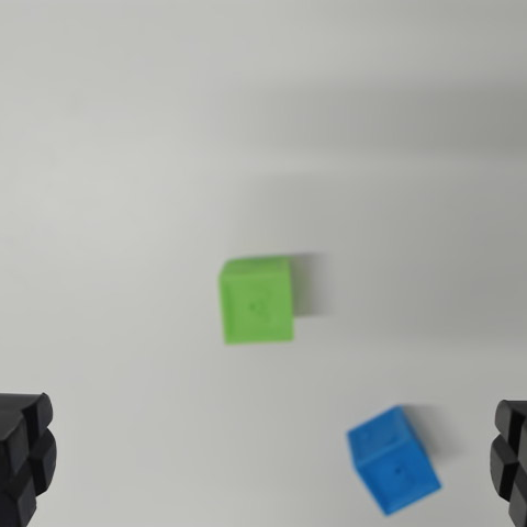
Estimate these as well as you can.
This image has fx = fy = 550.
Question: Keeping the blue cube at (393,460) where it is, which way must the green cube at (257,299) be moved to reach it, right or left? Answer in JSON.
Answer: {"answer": "right"}

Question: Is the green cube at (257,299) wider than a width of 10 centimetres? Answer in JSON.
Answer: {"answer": false}

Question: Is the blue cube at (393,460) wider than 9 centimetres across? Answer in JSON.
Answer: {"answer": false}

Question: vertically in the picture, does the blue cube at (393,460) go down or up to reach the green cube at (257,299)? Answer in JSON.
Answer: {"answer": "up"}

